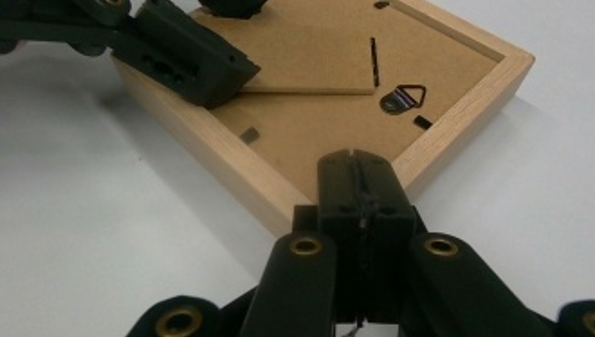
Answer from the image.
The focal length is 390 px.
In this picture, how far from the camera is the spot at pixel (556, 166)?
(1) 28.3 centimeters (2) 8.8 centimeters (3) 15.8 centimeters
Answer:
3
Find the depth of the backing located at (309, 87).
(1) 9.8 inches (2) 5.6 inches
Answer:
2
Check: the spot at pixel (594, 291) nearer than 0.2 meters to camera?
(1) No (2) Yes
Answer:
2
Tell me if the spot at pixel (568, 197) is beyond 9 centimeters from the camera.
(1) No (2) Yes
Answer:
2
